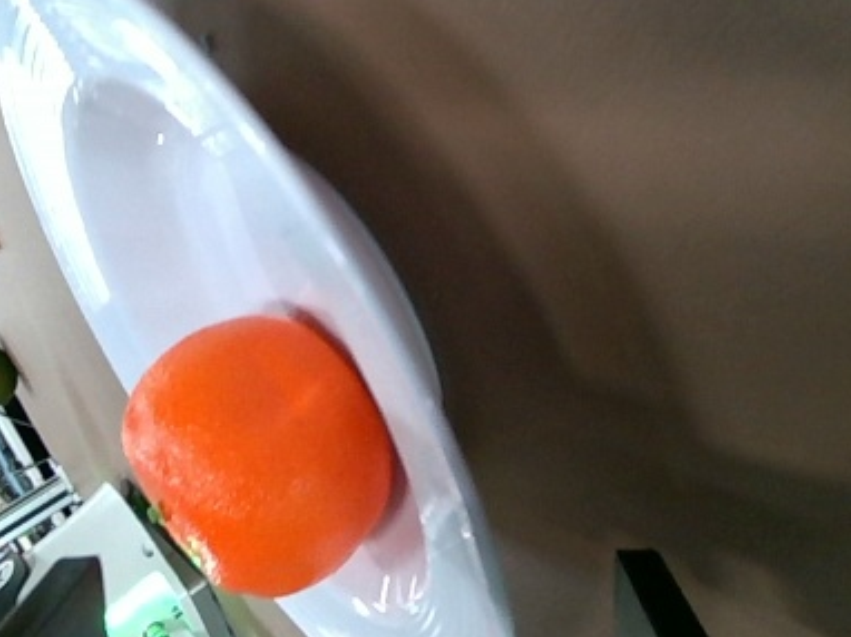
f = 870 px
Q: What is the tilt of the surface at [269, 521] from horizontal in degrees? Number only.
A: 55
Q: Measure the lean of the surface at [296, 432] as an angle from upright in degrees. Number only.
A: 11
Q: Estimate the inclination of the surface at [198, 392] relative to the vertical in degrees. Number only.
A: 23
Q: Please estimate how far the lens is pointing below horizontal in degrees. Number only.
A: 28
